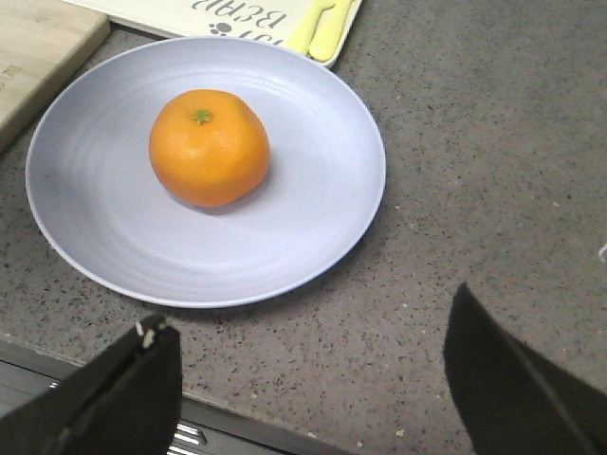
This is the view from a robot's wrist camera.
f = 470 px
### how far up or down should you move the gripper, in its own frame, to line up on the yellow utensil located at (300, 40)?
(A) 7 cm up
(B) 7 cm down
(A) 7 cm up

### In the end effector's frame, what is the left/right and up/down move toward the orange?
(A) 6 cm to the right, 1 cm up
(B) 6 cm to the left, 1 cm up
(B) 6 cm to the left, 1 cm up

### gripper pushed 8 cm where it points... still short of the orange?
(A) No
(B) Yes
(B) Yes

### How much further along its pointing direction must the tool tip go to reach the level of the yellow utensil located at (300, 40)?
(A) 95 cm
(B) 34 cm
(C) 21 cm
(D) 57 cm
(B) 34 cm

